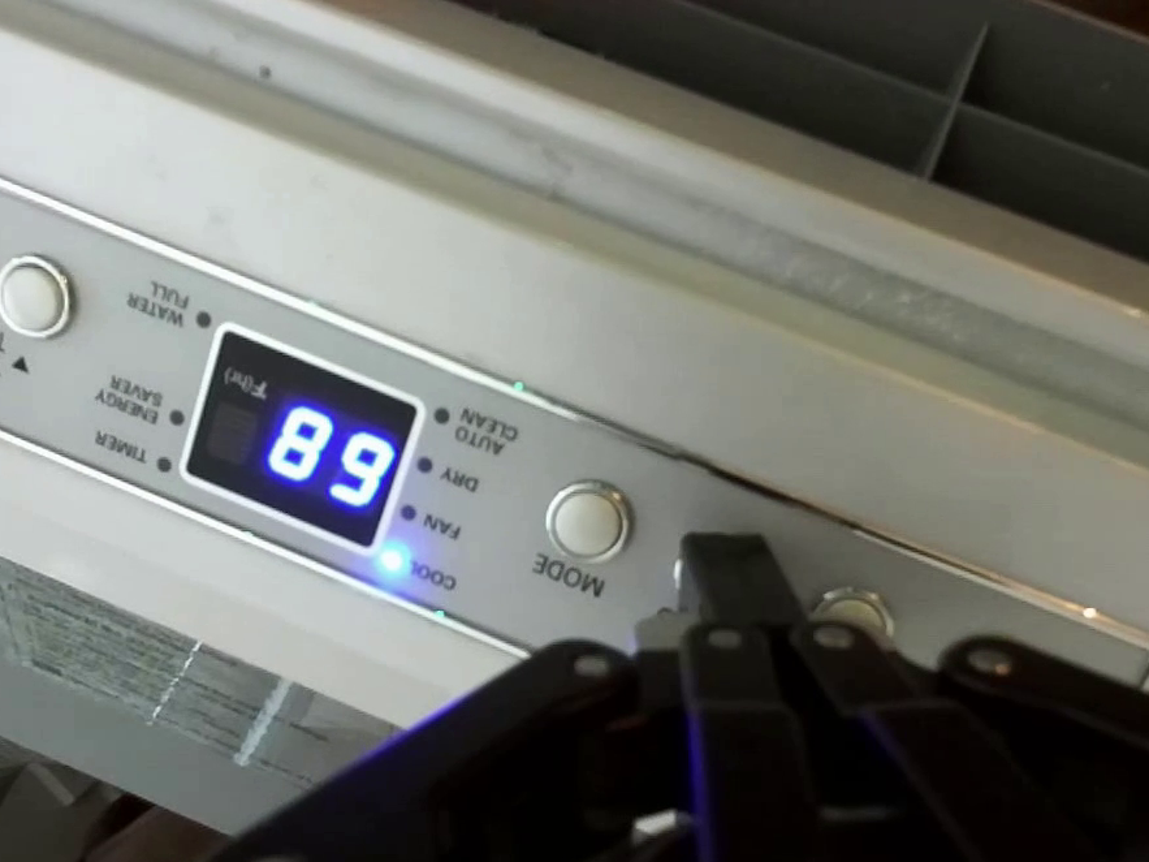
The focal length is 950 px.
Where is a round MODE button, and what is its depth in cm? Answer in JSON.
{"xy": [590, 521], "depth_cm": 17.6}
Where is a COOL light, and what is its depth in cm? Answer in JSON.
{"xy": [389, 561], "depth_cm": 18.5}
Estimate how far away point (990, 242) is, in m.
0.171
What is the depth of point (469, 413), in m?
0.176
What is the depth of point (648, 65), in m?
0.226
